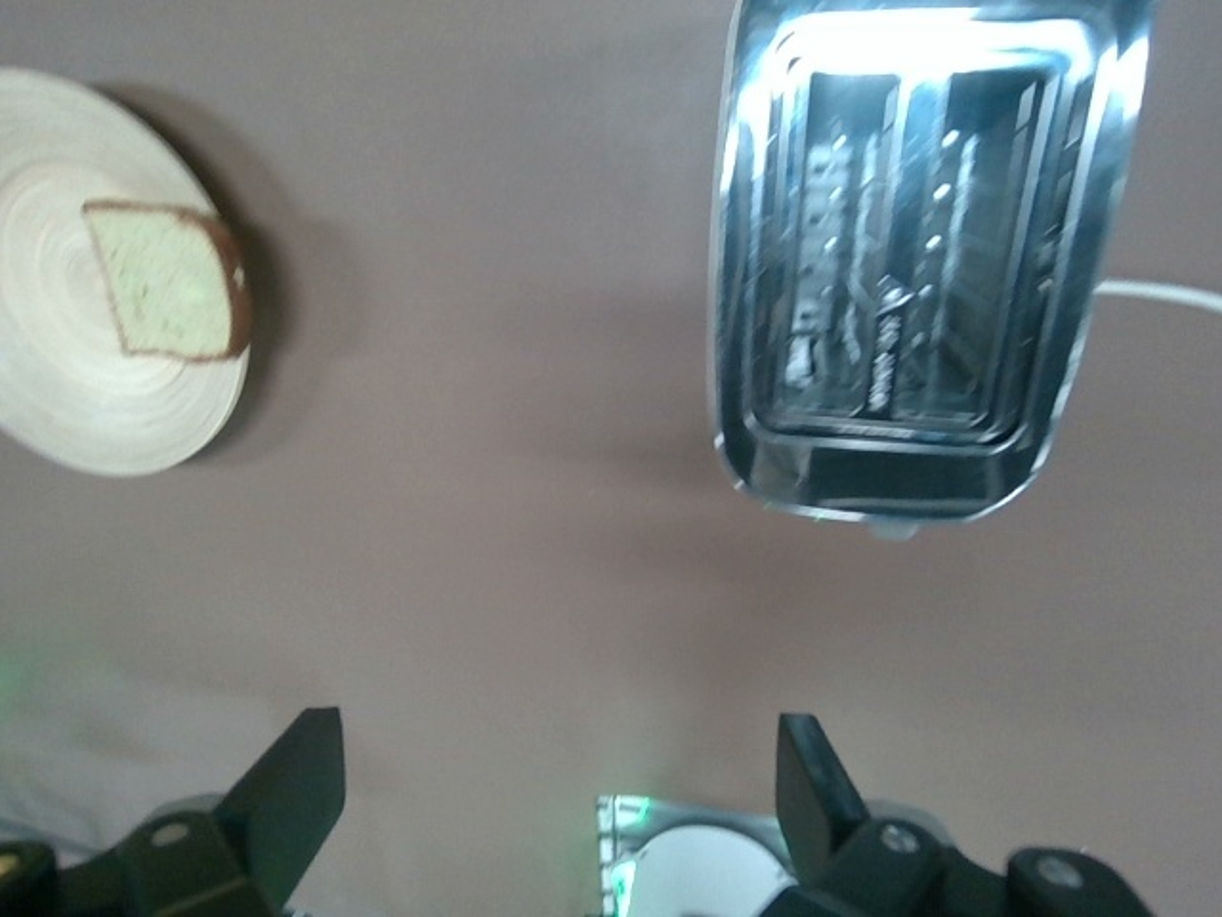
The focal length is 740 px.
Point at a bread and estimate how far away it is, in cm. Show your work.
Position in the image: (172, 258)
Opposite edges: (153, 204), (198, 360)
Span in pixels = √((198 − 153)² + (360 − 204)²) = 162 px
Real span ≈ 11.0 cm
Distance = focal length × real span ÷ span in pixels = 740 × 11.0 ÷ 162 = 50.2 cm
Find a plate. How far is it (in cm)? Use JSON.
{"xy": [100, 409], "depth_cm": 62.0}
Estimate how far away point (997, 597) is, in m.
0.543
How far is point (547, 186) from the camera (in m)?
0.502
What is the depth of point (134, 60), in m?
0.529
